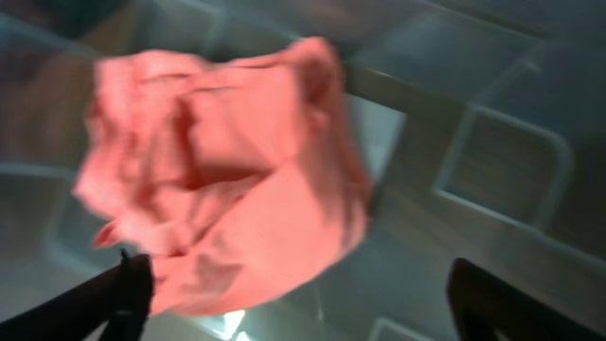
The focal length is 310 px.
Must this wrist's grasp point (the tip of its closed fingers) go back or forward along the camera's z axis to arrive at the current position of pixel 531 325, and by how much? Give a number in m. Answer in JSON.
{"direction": "back", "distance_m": 0.033}

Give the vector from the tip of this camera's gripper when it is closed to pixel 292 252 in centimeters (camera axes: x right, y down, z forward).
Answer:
(-0.5, 1.6, 9.2)

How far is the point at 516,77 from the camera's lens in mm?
222

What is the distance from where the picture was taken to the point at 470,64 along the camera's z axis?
225mm

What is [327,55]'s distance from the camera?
220 mm

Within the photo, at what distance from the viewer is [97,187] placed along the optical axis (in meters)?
0.205

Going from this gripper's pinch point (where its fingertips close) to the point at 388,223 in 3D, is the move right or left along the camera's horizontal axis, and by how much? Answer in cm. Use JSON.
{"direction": "right", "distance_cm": 6.6}

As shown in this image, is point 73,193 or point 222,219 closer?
point 222,219

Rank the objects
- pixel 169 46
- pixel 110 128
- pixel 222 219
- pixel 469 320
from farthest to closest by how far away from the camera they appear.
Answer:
pixel 169 46
pixel 110 128
pixel 222 219
pixel 469 320

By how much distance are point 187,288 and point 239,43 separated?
7.20 inches

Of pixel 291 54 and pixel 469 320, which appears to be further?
pixel 291 54

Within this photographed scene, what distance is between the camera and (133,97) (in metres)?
0.211

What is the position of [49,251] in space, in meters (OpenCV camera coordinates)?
(-0.217, 0.071, 0.264)

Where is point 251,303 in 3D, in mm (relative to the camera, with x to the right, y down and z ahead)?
(-31, 85, 195)

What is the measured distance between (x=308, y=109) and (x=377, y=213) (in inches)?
3.93

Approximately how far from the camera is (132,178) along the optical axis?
0.636 feet

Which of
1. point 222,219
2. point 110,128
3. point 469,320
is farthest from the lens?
point 110,128

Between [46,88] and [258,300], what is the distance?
0.854 feet

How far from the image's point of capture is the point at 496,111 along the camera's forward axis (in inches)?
8.75

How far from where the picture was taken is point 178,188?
18.7cm

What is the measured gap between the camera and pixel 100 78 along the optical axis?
0.220 meters

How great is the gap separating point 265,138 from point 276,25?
0.354ft

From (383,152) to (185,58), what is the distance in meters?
0.157

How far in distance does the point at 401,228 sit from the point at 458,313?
0.455ft

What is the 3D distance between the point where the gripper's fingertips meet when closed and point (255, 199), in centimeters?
9.2

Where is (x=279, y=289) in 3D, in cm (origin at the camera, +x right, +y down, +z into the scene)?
(-1.3, 7.5, 19.2)

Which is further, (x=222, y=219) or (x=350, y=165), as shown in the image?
(x=350, y=165)
